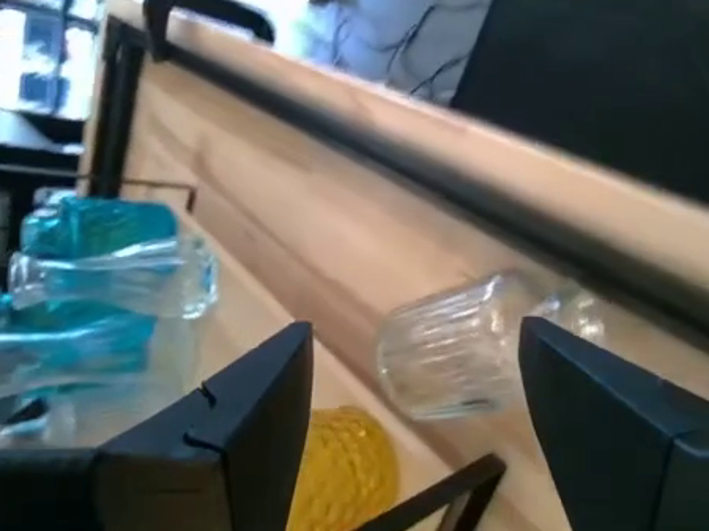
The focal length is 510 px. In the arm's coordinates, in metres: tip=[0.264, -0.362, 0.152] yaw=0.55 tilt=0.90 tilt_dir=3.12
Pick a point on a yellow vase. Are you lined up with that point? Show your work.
Yellow vase: at (347, 481)
Going straight down, the gripper lands at: (657, 318)
Error right in the image ≈ -0.128 m
Error up in the image ≈ -0.084 m
Image right, in the arm's axes = (cos(yaw), sin(yaw)) = (cos(0.55), sin(0.55)) = (0.853, 0.523)
Image up, in the arm's axes = (-sin(yaw), cos(yaw)) = (-0.523, 0.853)
Move = error right × image right + error up × image up = -0.128 × (0.853, 0.523) + (-0.084) × (-0.523, 0.853) = (-0.065, -0.139) m
Goal = tip + move = (0.264, -0.362) + (-0.065, -0.139) = (0.199, -0.501) m
Length of the move = √((-0.065)² + (-0.139)²) = 0.153 m
Lined up (within 0.02 m)? 0.153 ≥ 0.02, so no
